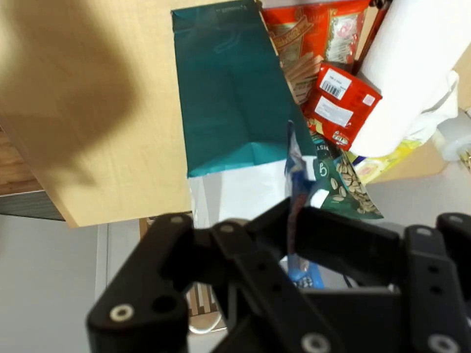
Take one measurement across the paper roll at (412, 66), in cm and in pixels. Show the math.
Actual size ≈ 11.1 cm
Edge pixels: (373, 40), (437, 84)
Size in pixels = √((437 - 373)² + (84 - 40)²) = 78 px
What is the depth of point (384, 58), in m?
0.512
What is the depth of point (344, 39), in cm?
52.0
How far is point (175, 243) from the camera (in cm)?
11.3
